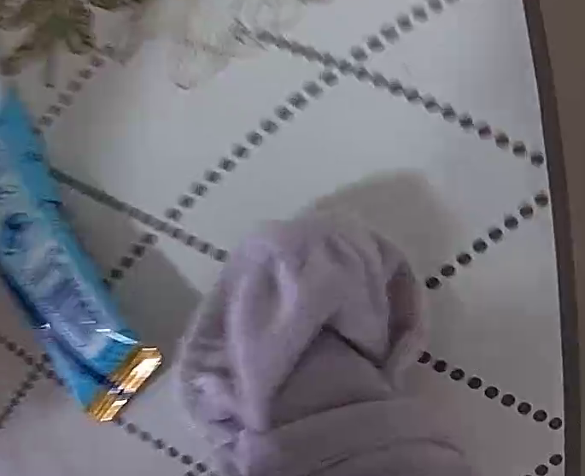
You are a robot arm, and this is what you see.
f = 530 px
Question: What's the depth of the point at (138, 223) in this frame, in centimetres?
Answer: 14.5 centimetres.

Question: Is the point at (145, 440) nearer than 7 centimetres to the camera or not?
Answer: No.

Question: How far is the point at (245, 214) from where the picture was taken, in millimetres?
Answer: 137 millimetres.

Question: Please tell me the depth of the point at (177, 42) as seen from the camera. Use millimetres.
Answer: 144 millimetres.

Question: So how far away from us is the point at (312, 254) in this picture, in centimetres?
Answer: 11.5 centimetres.

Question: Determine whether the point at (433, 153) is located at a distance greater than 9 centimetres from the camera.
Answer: Yes.

